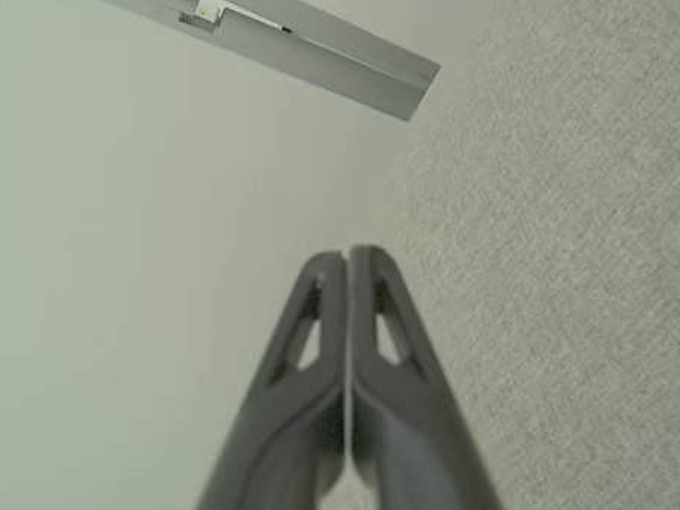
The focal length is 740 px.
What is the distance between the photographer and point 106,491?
1.170 meters

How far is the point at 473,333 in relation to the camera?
0.939 ft

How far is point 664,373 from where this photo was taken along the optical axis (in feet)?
0.655

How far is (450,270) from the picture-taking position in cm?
31.9

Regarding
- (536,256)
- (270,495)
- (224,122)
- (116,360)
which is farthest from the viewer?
(116,360)

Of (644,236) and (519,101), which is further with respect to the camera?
(519,101)

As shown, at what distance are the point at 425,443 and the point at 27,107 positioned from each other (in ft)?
2.591

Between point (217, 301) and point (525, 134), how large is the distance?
2.289ft

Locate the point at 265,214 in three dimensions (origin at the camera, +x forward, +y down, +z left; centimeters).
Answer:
(86.9, -4.8, 8.5)

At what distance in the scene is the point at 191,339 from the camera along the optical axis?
0.986 metres

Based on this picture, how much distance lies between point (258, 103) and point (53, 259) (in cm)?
32.7

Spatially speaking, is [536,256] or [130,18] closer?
[536,256]

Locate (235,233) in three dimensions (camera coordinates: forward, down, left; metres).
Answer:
(0.886, -0.025, 0.123)

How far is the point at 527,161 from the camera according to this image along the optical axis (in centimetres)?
28.9

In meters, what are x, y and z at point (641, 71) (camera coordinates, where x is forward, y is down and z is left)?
(0.243, -0.061, -0.100)

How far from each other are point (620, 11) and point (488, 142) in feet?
0.266

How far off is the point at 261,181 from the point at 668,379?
67.8cm

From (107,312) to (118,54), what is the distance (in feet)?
1.155

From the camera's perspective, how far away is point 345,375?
0.267 feet

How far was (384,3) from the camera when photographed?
0.714 metres

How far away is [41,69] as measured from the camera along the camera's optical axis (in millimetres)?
742

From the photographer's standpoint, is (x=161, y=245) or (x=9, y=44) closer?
(x=9, y=44)

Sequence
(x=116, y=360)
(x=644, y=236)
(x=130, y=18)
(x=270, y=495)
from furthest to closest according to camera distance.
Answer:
1. (x=116, y=360)
2. (x=130, y=18)
3. (x=644, y=236)
4. (x=270, y=495)
